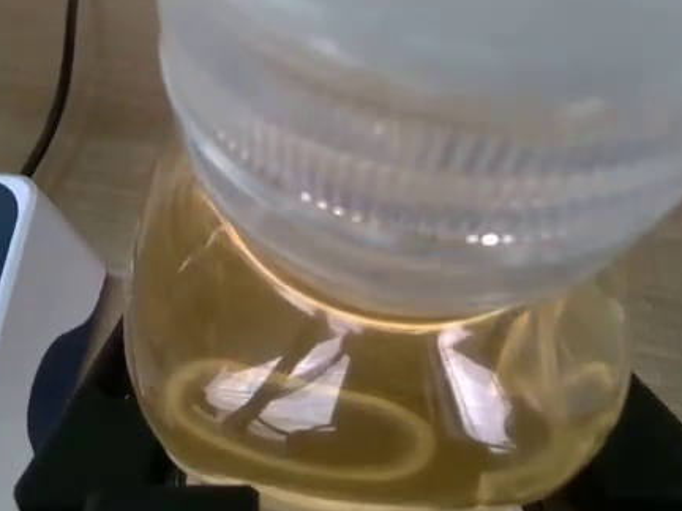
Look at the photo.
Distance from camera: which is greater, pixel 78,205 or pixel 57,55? pixel 57,55
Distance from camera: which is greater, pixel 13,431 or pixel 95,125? pixel 95,125
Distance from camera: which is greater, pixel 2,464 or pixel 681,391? pixel 681,391
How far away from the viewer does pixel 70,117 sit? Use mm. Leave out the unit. 232
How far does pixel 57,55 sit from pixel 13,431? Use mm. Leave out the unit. 195
